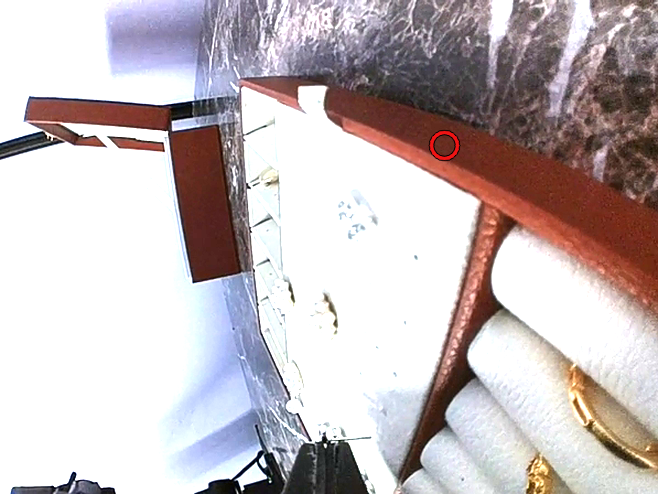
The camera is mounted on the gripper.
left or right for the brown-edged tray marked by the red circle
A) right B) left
A) right
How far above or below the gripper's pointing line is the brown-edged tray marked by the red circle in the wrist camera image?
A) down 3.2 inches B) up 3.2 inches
B) up 3.2 inches
